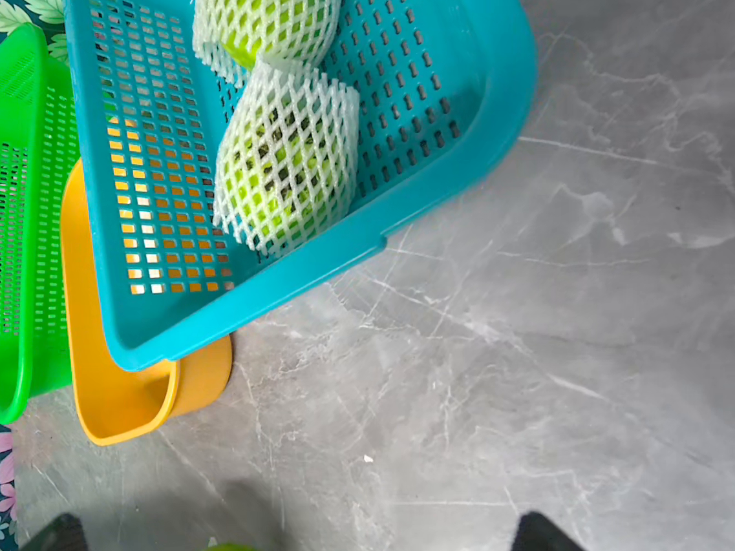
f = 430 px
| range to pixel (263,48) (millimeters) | 242 |
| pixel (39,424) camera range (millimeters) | 541 |
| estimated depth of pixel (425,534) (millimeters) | 249 |
